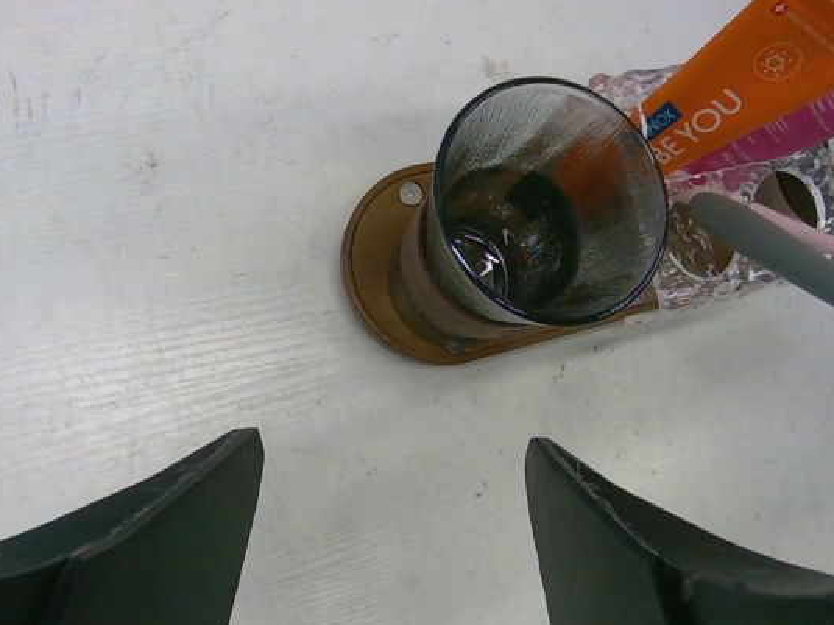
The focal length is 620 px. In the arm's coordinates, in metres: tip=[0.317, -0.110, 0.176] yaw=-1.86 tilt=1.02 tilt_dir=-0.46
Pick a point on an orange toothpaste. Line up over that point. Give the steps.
Orange toothpaste: pixel (786, 52)
Where the gripper would land: (318, 446)
Error right in the picture ≈ 0.126 m
Error up in the picture ≈ 0.126 m
Picture right, in the arm's axes = (cos(yaw), sin(yaw)) = (cos(-1.86), sin(-1.86)) = (-0.285, -0.958)
Picture up, in the arm's axes = (-sin(yaw), cos(yaw)) = (0.958, -0.285)
Move = error right × picture right + error up × picture up = 0.126 × (-0.285, -0.958) + 0.126 × (0.958, -0.285) = (0.085, -0.157) m
Goal = tip + move = (0.317, -0.110) + (0.085, -0.157) = (0.402, -0.267) m
Length of the move = √(0.085² + (-0.157)²) = 0.179 m
Lined up before moving (within 0.02 m)? 0.179 ≥ 0.02, so no
